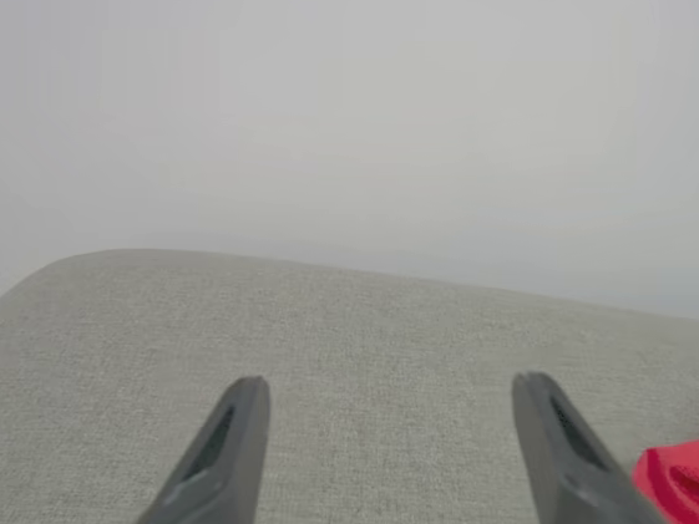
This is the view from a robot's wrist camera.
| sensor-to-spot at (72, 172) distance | 614 mm |
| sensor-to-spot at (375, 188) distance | 599 mm |
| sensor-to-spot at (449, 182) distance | 591 mm |
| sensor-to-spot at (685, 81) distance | 540 mm |
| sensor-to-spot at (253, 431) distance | 90 mm |
